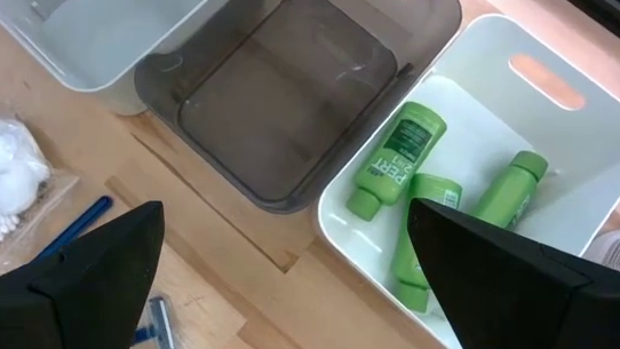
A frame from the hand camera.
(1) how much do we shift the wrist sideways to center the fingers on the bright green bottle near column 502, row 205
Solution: Right by 16.3 centimetres
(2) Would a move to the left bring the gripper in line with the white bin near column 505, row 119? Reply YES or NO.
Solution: NO
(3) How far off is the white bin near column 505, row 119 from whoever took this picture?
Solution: 30.8 centimetres
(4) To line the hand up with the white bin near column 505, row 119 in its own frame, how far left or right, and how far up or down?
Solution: Right by 19.2 centimetres, down by 2.3 centimetres
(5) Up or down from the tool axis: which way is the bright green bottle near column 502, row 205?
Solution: Down
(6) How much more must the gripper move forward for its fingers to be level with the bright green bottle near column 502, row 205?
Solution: 14.1 centimetres
